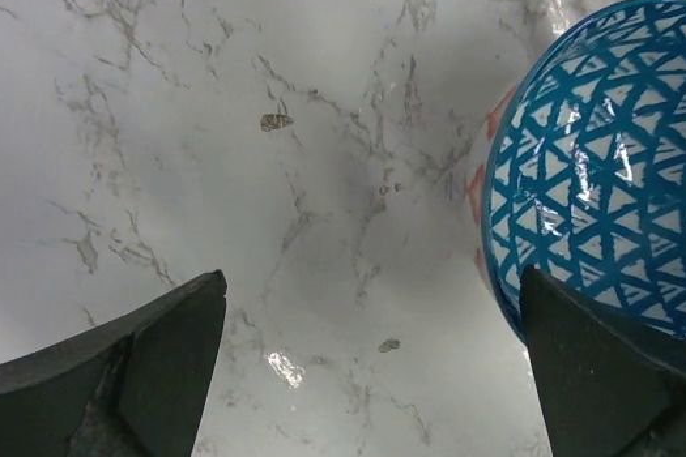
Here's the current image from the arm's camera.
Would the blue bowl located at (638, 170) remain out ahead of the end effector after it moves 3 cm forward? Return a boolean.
True
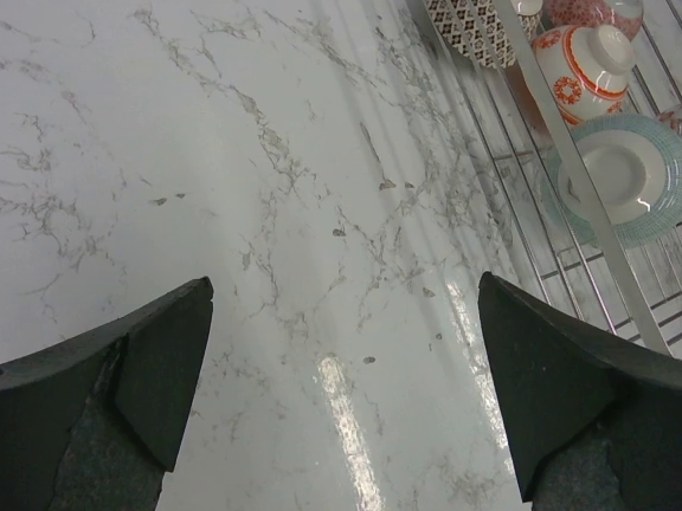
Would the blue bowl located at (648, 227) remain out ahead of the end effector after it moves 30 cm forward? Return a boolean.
False
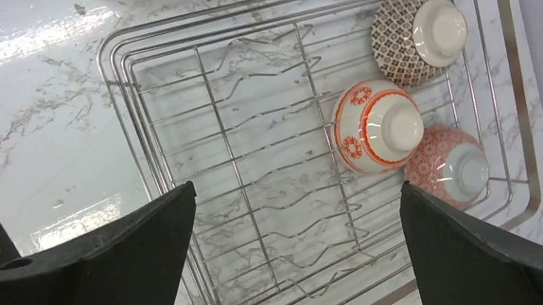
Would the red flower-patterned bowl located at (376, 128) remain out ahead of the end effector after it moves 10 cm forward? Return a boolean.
True
